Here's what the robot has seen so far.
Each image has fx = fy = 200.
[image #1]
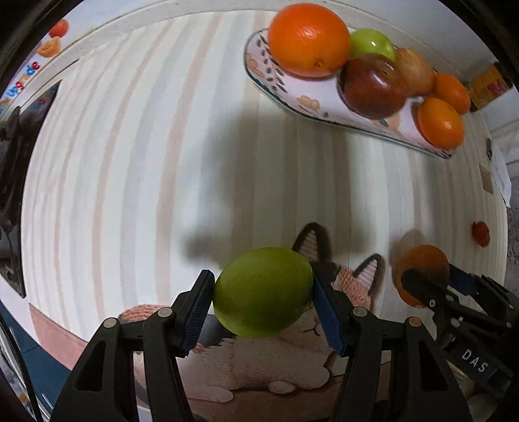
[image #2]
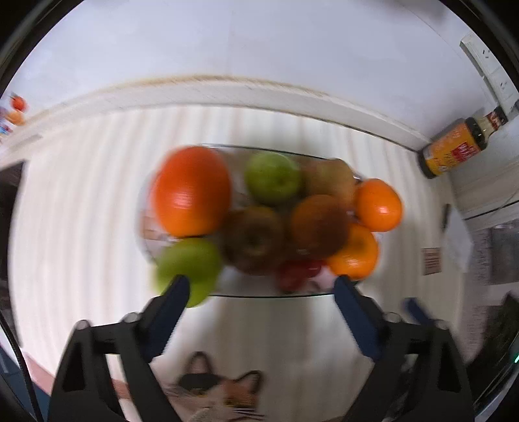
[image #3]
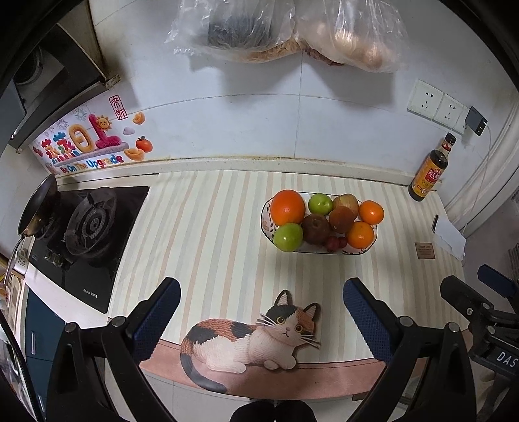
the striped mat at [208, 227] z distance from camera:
46.9 centimeters
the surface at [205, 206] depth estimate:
50.2 centimeters
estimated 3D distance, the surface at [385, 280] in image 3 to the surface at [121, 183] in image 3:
84.5 centimeters
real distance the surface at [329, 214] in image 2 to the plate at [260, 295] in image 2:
10.0 centimeters
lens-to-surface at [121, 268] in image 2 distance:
18.7 centimeters
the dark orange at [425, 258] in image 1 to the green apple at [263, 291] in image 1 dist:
13.4 centimeters
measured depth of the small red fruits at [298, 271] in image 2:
18.0 centimeters
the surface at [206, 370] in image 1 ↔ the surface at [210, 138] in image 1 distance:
20.7 centimeters
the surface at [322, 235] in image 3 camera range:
38.8 centimeters
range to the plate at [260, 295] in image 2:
18.3 centimeters
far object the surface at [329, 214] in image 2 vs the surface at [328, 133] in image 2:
The surface at [328, 133] in image 2
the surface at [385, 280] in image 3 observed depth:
37.6 centimeters
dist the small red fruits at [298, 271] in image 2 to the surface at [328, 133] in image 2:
21.7 centimeters
